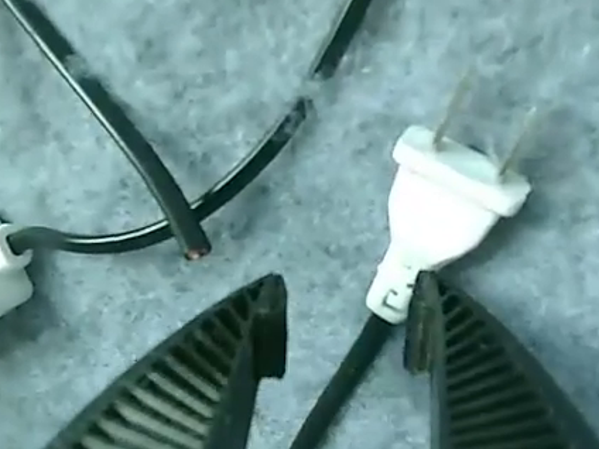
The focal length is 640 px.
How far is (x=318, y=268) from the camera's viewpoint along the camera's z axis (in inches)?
5.33

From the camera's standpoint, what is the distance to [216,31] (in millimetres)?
126

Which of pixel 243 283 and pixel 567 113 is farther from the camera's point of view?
pixel 243 283

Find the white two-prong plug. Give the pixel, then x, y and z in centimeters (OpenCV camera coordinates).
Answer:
[447, 196], at (2.6, -0.5, 11.3)

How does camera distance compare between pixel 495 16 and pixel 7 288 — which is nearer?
pixel 495 16

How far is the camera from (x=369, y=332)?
0.134 metres

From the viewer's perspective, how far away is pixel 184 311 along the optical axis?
6.07 inches

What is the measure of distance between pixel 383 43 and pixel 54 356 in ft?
0.405

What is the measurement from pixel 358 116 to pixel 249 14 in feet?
0.096

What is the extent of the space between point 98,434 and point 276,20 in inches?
3.04

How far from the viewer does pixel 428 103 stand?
0.114m

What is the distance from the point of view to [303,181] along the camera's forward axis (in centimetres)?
13.0

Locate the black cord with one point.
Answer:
[336,397]

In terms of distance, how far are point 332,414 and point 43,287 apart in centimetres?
8.2

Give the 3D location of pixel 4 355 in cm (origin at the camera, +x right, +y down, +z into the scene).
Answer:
(-8.2, 3.6, 18.6)

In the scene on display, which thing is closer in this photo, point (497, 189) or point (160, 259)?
point (497, 189)

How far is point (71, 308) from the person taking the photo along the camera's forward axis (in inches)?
6.65

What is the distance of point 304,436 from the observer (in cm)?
14.9

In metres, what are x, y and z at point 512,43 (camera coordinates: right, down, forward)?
(0.036, -0.031, 0.105)
